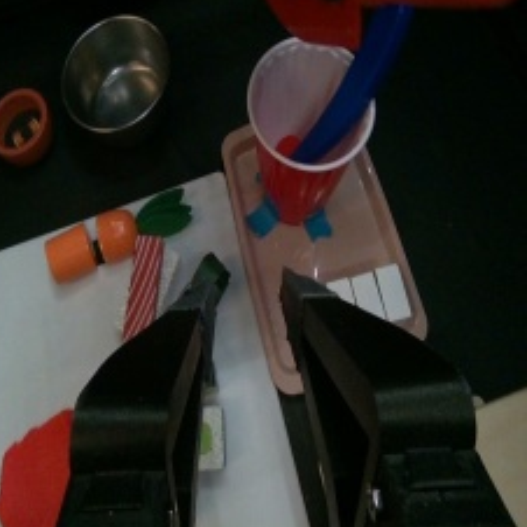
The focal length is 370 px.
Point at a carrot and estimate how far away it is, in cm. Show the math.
Pixel: (117, 241)
Edge pixels: (98, 237), (135, 234)
Span in pixels = √((135 − 98)² + (237 − 234)²) = 37 px
Real span ≈ 3.4 cm
Depth = focal length × real span / span in pixels = 370 × 3.4 / 37 = 34.0 cm
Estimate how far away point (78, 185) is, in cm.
39.0
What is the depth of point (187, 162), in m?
0.392
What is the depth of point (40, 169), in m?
0.398
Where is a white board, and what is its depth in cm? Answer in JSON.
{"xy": [71, 381], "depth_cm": 32.7}
